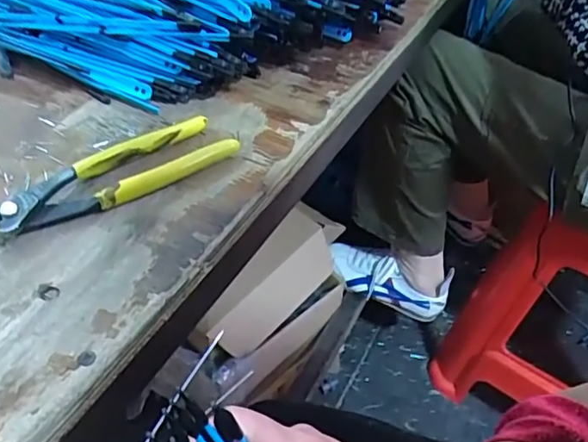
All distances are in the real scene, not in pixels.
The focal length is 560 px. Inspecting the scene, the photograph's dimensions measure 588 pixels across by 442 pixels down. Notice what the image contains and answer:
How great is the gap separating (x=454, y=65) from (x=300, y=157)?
0.457 m

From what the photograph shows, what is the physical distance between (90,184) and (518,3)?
0.659 metres

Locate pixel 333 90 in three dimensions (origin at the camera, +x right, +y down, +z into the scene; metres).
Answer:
(0.034, -0.113, 0.478)

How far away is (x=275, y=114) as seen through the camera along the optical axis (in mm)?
444

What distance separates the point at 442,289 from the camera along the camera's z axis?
3.371 ft

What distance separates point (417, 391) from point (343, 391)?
15.9 centimetres

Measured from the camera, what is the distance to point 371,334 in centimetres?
126.4

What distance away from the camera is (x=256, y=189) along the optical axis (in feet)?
1.230

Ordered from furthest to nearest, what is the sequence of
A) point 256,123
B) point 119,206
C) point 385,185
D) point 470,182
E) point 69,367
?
point 470,182 > point 385,185 > point 256,123 > point 119,206 > point 69,367

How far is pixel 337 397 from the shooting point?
1.131 m

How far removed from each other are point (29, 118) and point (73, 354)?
230mm

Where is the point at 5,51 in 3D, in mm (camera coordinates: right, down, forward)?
(-250, -147, 478)

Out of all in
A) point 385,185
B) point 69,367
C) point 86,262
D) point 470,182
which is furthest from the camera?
point 470,182

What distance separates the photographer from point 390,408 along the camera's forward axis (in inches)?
44.55

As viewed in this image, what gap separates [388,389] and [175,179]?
0.920 meters

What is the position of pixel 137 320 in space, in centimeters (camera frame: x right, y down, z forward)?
(-8.2, 5.2, 29.2)

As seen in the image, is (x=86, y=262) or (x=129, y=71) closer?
(x=86, y=262)

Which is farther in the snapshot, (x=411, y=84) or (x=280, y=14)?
(x=411, y=84)

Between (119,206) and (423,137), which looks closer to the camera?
(119,206)

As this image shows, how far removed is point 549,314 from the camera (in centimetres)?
129.5

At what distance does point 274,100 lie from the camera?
0.460 m

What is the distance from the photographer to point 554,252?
82.4 centimetres

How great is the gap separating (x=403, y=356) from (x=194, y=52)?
96.0cm
